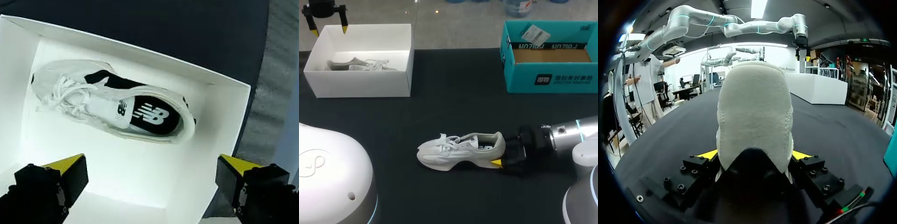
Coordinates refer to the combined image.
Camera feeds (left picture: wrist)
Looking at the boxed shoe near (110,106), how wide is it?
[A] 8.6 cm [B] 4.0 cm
A
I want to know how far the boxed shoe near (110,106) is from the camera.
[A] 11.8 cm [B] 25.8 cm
B
